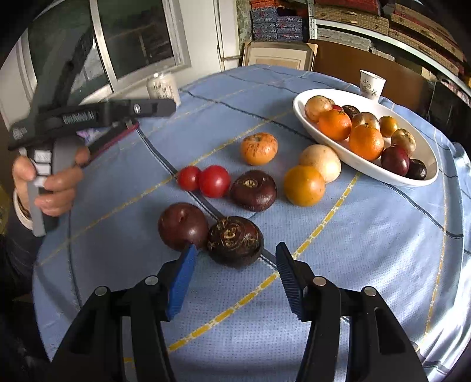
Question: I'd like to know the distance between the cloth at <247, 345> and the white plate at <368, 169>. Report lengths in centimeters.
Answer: 18.9cm

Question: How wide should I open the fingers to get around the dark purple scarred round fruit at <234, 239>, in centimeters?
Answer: 4.2cm

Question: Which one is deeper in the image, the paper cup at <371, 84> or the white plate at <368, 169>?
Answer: the paper cup

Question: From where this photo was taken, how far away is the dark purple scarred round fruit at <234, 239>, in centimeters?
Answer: 12.8cm

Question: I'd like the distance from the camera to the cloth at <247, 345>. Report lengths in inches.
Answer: 3.7in

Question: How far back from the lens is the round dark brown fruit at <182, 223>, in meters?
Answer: 0.127m

